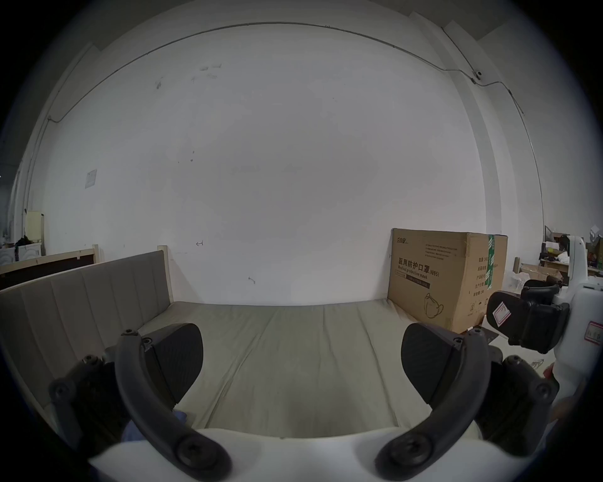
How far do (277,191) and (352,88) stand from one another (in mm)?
1037

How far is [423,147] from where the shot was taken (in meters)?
1.09

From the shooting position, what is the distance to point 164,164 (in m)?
0.93

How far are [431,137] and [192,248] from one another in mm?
2046

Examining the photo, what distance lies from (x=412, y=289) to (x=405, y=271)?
12.2 centimetres

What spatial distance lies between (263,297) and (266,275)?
0.14 m

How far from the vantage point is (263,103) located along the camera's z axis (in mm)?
974

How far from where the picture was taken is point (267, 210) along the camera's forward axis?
3.413ft

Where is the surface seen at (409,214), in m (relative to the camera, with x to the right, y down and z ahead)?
(0.775, -0.196, 1.135)

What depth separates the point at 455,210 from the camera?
1.16 m

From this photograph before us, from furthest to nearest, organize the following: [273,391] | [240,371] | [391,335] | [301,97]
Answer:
[301,97]
[391,335]
[240,371]
[273,391]

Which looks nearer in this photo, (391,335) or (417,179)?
(391,335)

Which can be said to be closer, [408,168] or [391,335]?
[391,335]

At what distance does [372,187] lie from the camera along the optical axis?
3.593 feet

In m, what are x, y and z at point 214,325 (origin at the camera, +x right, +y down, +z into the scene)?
(-0.446, 0.425, 0.776)

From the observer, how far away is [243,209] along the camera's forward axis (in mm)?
1025

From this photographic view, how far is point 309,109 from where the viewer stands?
39.73 inches

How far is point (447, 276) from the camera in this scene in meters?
0.64

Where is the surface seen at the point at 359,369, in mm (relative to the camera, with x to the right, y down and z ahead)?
(203, 449, 502)

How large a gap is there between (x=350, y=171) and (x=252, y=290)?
3.226 ft

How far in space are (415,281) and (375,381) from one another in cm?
64.9

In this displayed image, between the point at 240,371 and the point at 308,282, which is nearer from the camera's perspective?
the point at 240,371

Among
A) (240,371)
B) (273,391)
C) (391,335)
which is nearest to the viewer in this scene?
(273,391)
